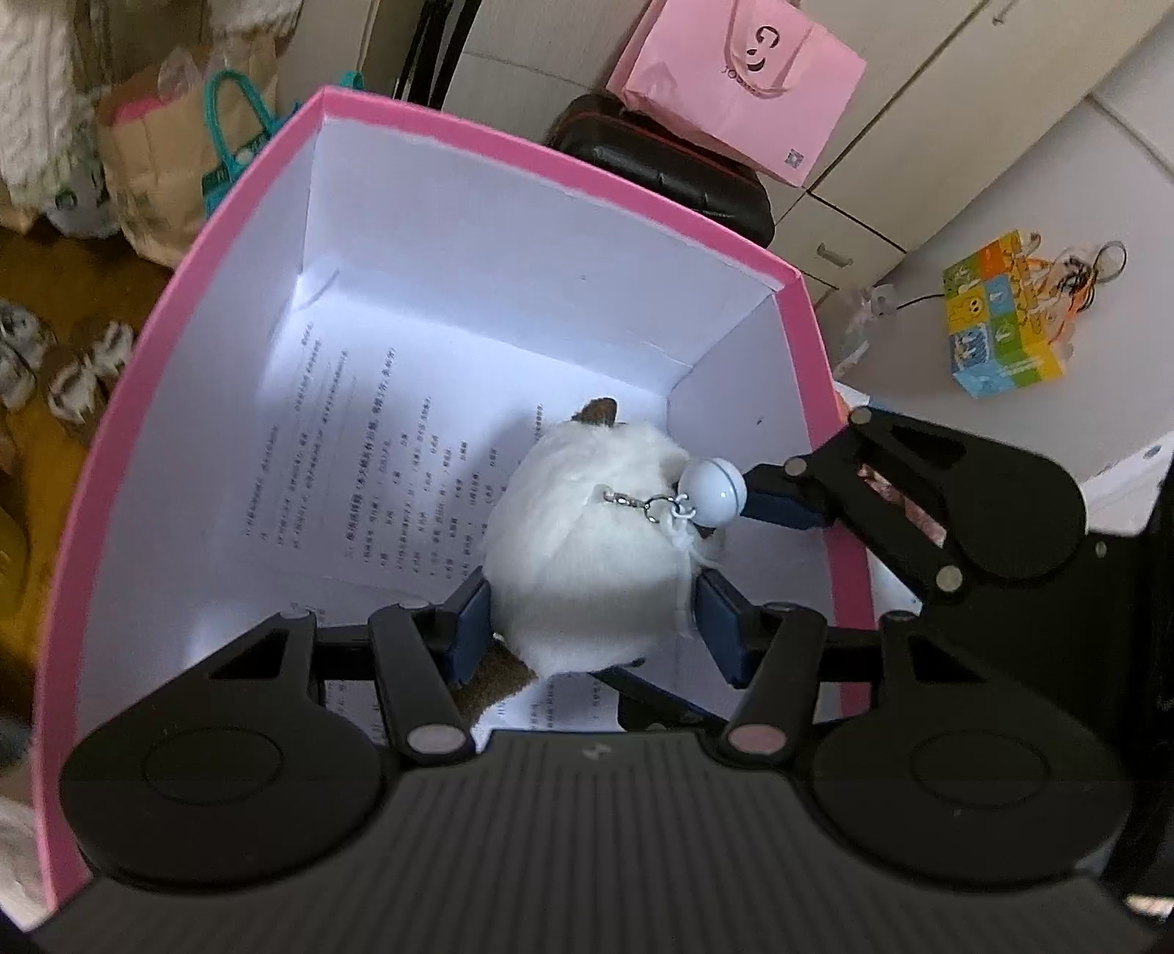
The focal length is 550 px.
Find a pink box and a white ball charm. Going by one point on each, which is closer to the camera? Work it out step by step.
Pink box: pixel (133, 412), depth ~ 8.6 cm
White ball charm: pixel (712, 490), depth ~ 14.0 cm
Depths: 8.6 < 14.0
Closer: pink box
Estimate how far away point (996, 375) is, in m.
0.749
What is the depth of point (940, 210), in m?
0.918
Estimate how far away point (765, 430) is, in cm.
21.2
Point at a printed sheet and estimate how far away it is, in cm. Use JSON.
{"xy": [353, 470], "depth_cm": 20.3}
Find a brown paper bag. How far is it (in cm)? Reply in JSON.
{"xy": [158, 184], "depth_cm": 52.9}
